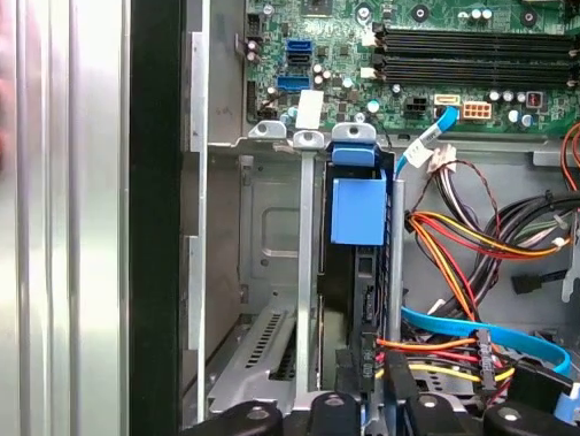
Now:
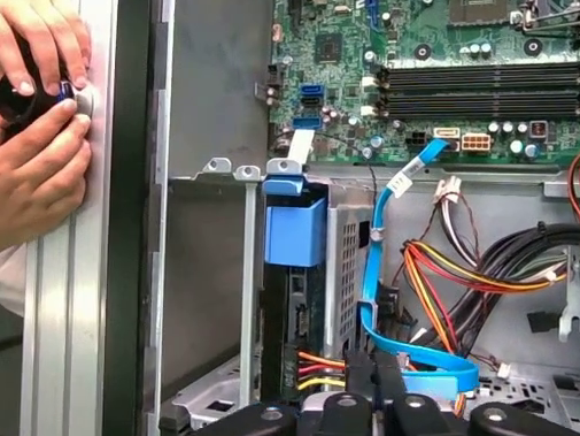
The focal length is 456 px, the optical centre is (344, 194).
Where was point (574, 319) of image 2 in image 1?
[576, 280]
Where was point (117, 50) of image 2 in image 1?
out of view
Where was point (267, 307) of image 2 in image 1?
[325, 291]
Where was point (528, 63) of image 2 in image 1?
[525, 34]
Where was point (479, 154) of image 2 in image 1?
[476, 123]
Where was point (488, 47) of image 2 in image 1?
[489, 14]
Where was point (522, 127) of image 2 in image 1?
[521, 97]
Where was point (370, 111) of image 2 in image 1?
[371, 73]
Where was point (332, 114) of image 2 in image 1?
[325, 75]
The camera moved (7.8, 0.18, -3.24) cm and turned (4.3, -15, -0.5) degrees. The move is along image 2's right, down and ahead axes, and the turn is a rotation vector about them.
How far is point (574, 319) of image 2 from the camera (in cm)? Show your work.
Match in image 1: (576, 280)
Lens distortion: small
With the camera's turn undone = (576, 280) rotated by (-4.3, 15, 0.5) degrees = (760, 341)
Parallax in x = 760 - 574 = 186 px
Pixels from centre = 760 - 344 = 416 px
Depth = (focal length * move right - pixels from centre * move ahead) / parallax = (456 * 7.8 - 416 * (-3.24)) / 186 = (3556.8 - (-1347.84)) / 186 = 4904.64 / 186 = 26.4 cm
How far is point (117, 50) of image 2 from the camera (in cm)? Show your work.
Match in image 1: out of view, so can't triangulate
Estimated depth: about 21.4 cm
